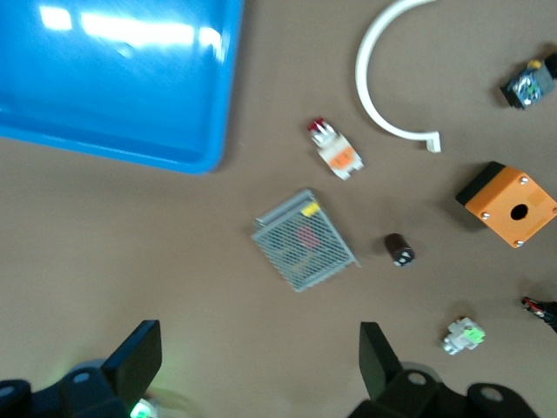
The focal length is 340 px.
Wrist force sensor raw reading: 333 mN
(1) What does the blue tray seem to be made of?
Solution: Shiny plastic
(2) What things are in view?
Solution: Blue tray, white curved piece, grey mesh box, orange-and-black block, small electrical-looking parts, gripper fingers
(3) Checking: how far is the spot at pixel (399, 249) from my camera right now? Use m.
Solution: 0.454 metres
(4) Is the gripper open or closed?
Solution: Open
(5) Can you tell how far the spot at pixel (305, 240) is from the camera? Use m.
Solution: 0.459 metres
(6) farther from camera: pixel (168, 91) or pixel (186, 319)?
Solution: Pixel (186, 319)
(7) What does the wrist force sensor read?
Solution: 333 mN
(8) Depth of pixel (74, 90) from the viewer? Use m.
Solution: 0.426 metres
